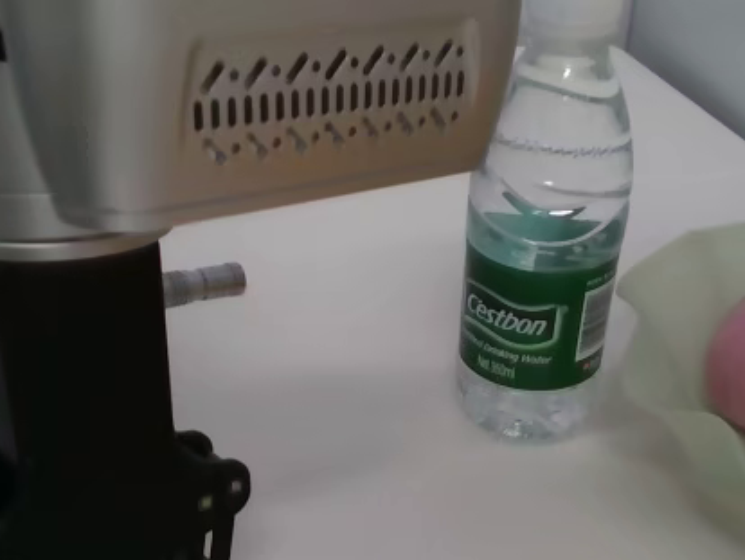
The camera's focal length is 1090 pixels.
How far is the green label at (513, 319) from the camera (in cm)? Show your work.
True size ≈ 5.5 cm
Edge pixels: (463, 315), (605, 329)
Size in pixels = √((605 − 463)² + (329 − 315)²) = 143 px
Distance = focal length × true size / size in pixels = 1090 × 5.5 / 143 = 41.9 cm
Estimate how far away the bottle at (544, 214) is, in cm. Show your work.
True size ≈ 5.7 cm
Edge pixels: (471, 208), (625, 221)
Size in pixels = √((625 − 471)² + (221 − 208)²) = 155 px
Distance = focal length × true size / size in pixels = 1090 × 5.7 / 155 = 40.1 cm
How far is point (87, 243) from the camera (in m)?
0.248
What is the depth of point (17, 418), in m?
0.262
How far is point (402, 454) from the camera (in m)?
0.449
